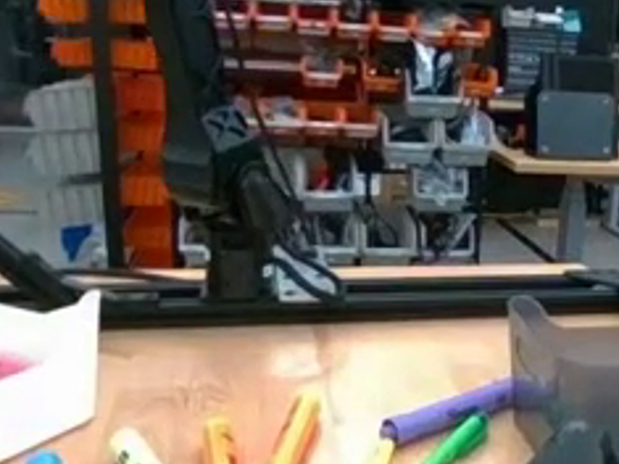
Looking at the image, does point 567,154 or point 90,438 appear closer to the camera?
point 90,438

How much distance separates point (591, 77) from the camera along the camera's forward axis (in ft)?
7.888

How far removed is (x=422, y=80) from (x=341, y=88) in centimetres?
23.8

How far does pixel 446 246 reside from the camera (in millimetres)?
2427

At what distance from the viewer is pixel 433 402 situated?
60.3cm

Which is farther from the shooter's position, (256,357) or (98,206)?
(98,206)

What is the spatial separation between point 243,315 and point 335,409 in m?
0.195

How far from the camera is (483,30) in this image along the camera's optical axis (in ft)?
7.921

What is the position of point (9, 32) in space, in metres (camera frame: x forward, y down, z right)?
(5.246, -1.069, -1.585)

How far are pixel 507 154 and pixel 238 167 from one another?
1.725 metres

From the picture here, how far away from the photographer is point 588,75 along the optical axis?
2.402 m

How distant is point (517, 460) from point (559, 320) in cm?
30.0

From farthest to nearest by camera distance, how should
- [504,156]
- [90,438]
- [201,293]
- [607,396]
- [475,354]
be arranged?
[504,156] → [201,293] → [475,354] → [90,438] → [607,396]

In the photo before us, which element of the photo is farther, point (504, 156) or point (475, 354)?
point (504, 156)

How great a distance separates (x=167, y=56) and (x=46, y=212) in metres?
2.295

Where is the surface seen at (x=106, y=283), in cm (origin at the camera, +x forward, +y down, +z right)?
(82.6, 4.8, -17.6)

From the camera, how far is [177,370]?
0.672 metres

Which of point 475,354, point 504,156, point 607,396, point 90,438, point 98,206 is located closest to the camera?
point 607,396

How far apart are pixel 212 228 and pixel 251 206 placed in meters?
0.045

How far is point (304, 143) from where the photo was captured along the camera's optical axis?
247.1 centimetres

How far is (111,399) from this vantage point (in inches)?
24.57

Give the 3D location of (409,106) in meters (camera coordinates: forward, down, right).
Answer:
(2.367, -0.340, 0.276)

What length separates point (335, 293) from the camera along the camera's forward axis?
2.575 ft
